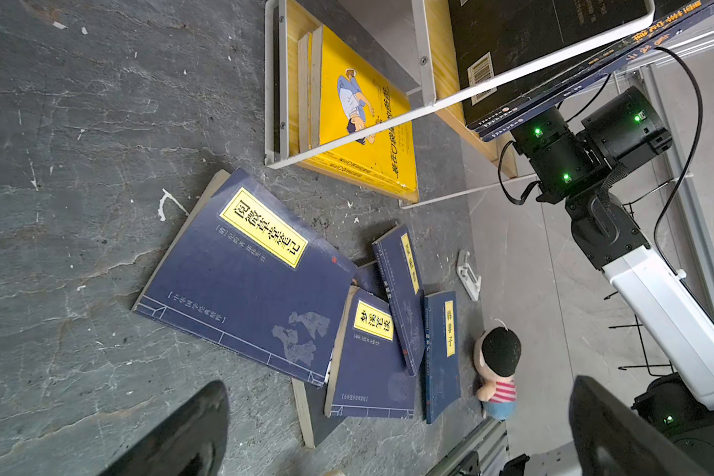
Which side of the navy book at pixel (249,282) would you tap to send it away from the middle of the picture, left or right? Right.
Would a sideways shift to the camera's right take the gripper toward or away from the navy book? Away from.
